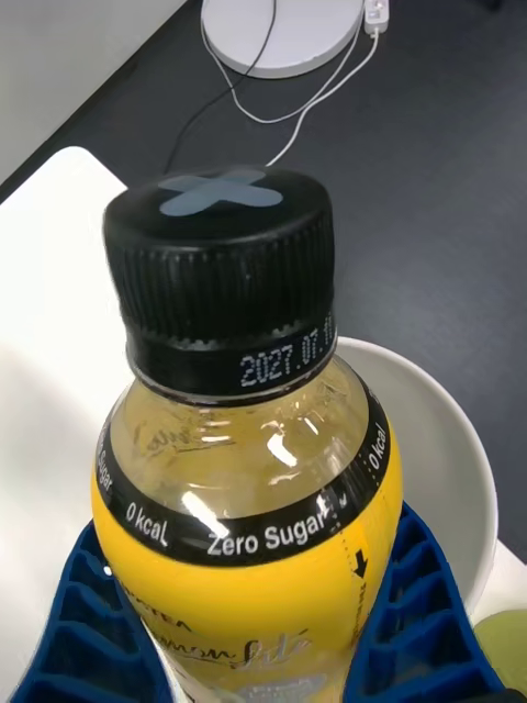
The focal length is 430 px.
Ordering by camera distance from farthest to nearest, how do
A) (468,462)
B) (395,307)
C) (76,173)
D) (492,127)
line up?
(492,127) > (395,307) > (76,173) > (468,462)

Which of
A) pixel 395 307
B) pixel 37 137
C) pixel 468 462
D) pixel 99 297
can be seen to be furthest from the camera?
pixel 37 137

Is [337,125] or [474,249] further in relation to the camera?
[337,125]

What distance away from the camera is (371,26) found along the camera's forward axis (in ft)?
4.873

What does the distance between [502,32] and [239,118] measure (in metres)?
0.921

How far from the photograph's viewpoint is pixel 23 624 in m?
0.504

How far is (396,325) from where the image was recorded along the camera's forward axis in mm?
1234

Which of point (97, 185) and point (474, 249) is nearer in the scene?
point (97, 185)

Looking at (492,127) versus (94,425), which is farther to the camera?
(492,127)

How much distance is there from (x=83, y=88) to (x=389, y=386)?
180.4cm

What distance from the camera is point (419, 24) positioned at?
148.9 cm

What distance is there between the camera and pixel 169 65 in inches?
63.06

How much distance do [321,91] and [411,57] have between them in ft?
1.069

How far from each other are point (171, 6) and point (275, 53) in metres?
0.515

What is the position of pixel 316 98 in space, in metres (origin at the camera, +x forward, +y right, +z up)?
(1.469, 0.198, 0.881)

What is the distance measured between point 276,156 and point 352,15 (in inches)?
22.28

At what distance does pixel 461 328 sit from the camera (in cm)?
120.7

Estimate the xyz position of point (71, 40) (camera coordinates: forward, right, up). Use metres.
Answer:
(1.444, -0.633, 1.067)

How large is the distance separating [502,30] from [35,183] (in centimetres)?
162.9

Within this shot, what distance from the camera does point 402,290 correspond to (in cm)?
125.8

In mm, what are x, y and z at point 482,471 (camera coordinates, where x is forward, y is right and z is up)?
(256, 134, -70)

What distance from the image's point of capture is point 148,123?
1.550 m

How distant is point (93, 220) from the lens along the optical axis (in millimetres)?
615
